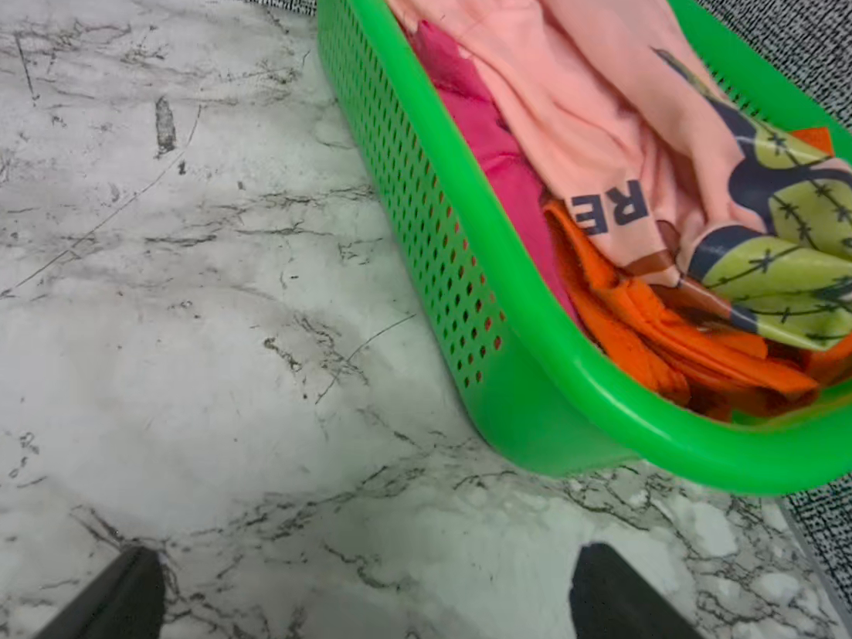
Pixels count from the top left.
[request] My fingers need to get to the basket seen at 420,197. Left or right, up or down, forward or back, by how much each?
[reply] The move is 0.018 m to the right, 0.022 m up and 0.150 m forward.
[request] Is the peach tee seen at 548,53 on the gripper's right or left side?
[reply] Right!
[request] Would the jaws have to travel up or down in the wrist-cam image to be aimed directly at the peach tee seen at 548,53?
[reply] Head up to aim at the peach tee seen at 548,53.
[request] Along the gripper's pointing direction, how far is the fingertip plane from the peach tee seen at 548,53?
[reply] 0.167 m along the approach axis.
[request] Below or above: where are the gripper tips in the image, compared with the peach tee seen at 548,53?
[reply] In the image, the gripper tips are below the peach tee seen at 548,53.
